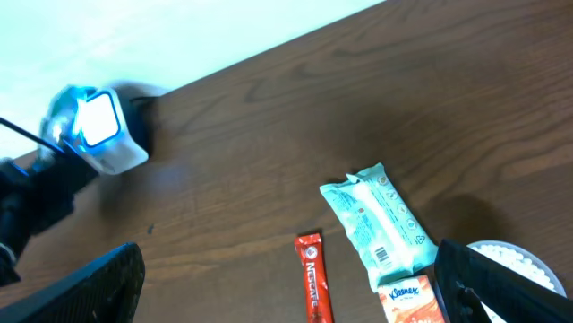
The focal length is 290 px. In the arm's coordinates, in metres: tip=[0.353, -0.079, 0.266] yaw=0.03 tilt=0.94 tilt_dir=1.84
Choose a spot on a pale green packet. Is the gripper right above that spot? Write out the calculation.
Pale green packet: pixel (397, 249)
Spot straight below the gripper: (360, 297)
Gap right in the picture ~ 0.045 m
Gap up in the picture ~ 0.047 m
Picture right, in the arm's axes = (cos(yaw), sin(yaw)) = (cos(0.03), sin(0.03)) = (1.000, 0.030)
Picture up, in the arm's axes = (-sin(yaw), cos(yaw)) = (-0.030, 1.000)
Move = gap right * picture right + gap up * picture up = 0.045 * (1.000, 0.030) + 0.047 * (-0.030, 1.000) = (0.044, 0.048) m
Goal = tip + move = (0.353, -0.079) + (0.044, 0.048) = (0.397, -0.031) m
Length of the move = sqrt(0.044**2 + 0.048**2) = 0.065 m
Lined up (within 0.02 m)? 0.065 >= 0.02, so no
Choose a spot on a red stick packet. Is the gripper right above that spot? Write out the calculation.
Red stick packet: pixel (309, 242)
Spot straight below the gripper: (360, 297)
Gap right in the picture ~ -0.056 m
Gap up in the picture ~ 0.063 m
Picture right, in the arm's axes = (cos(yaw), sin(yaw)) = (cos(0.03), sin(0.03)) = (1.000, 0.030)
Picture up, in the arm's axes = (-sin(yaw), cos(yaw)) = (-0.030, 1.000)
Move = gap right * picture right + gap up * picture up = -0.056 * (1.000, 0.030) + 0.063 * (-0.030, 1.000) = (-0.058, 0.061) m
Goal = tip + move = (0.353, -0.079) + (-0.058, 0.061) = (0.295, -0.018) m
Length of the move = sqrt((-0.058)**2 + 0.061**2) = 0.084 m
Lined up (within 0.02 m)? 0.084 >= 0.02, so no
